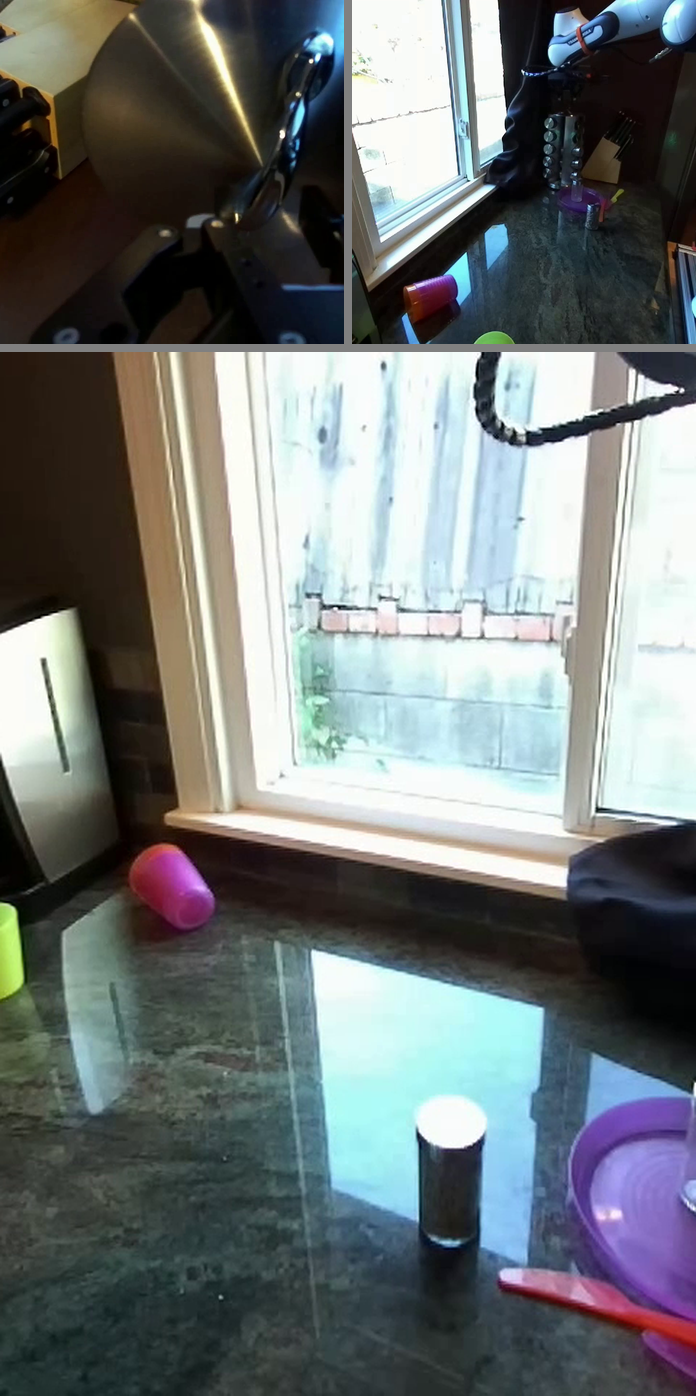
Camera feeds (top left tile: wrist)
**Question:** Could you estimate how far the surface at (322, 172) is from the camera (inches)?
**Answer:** About 6.4 inches.

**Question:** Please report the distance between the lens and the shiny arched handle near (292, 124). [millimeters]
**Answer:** About 137 millimeters.

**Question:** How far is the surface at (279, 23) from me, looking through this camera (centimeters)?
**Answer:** About 12.8 centimeters.

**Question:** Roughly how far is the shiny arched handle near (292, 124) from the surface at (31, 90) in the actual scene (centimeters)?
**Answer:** About 25.1 centimeters.

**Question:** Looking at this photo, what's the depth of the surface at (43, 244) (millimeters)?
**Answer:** About 341 millimeters.

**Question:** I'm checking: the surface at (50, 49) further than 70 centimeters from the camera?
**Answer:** No.

